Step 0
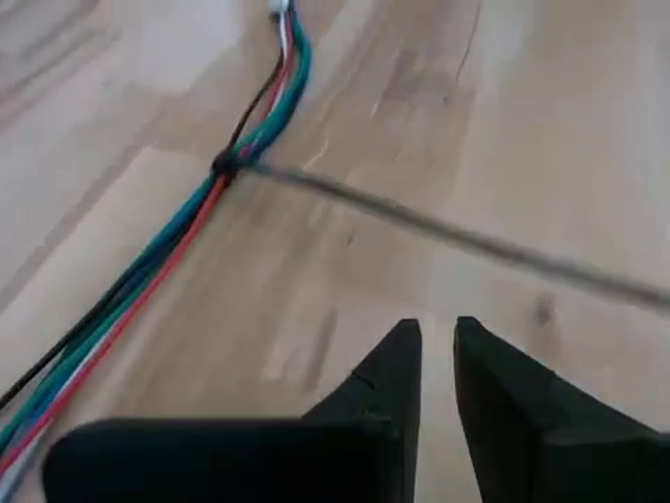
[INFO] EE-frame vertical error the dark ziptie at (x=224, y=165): 2.4 cm up
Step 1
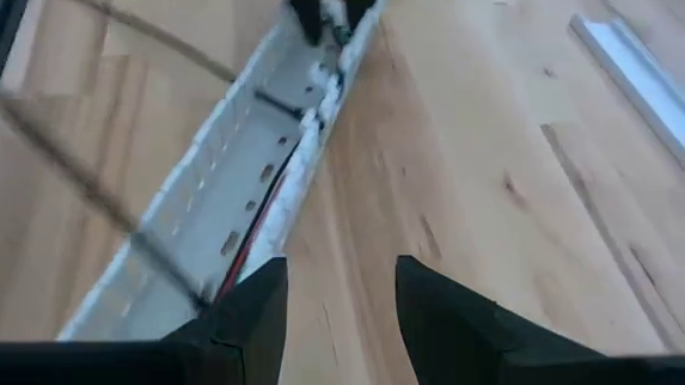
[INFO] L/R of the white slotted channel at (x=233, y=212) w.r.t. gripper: Left
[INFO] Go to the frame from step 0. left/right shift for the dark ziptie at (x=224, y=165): 8.0 cm to the left
